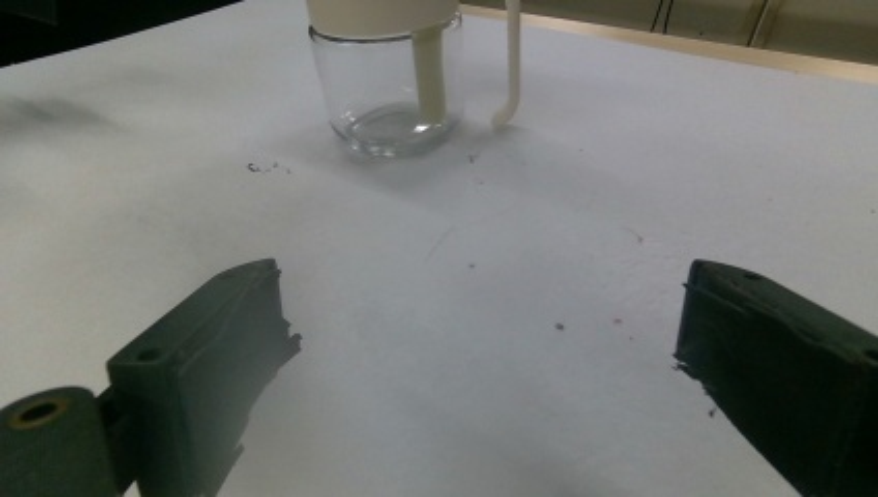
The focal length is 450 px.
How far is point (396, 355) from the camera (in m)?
0.163
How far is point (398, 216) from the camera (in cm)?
22.3
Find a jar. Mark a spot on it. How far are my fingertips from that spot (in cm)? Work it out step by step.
Where the fingertips would meet: at (473, 274), depth ≈ 11.2 cm
Jar: at (388, 88), depth ≈ 23.8 cm
Ahead = object depth − fingertip depth = 23.8 − 11.2 = 12.6 cm
Right of the fingertips ≈ -3.5 cm
Down from the fingertips ≈ -9.1 cm
Straight-line distance = √(ahead² + right² + down²) = √(12.6² + (-3.5)² + (-9.1)²) = 15.9 cm
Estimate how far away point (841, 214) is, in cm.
20.3
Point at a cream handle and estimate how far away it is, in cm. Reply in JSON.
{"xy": [514, 65], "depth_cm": 25.2}
